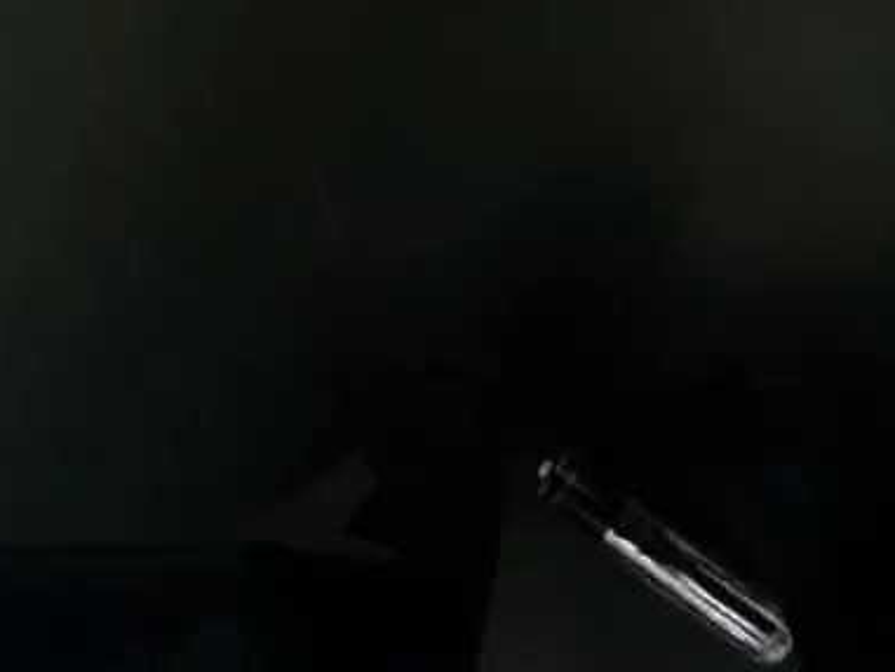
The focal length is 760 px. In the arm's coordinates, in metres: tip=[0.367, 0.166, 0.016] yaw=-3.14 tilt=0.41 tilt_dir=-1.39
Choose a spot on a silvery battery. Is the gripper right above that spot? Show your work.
Silvery battery: pixel (668, 560)
Where the gripper would land: (612, 377)
Error right in the image ~ 0.009 m
Error up in the image ~ -0.030 m
Image right, in the arm's axes = (cos(yaw), sin(yaw)) = (cos(-3.14), sin(-3.14)) = (-1.000, -0.002)
Image up, in the arm's axes = (-sin(yaw), cos(yaw)) = (0.002, -1.000)
Move = error right * image right + error up * image up = 0.009 * (-1.000, -0.002) + (-0.030) * (0.002, -1.000) = (-0.009, 0.030) m
New position = tip + move = (0.367, 0.166) + (-0.009, 0.030) = (0.358, 0.196) m
Distance to move = sqrt((-0.009)**2 + 0.030**2) = 0.031 m
Lined up (within 0.02 m)? 0.031 >= 0.02, so no
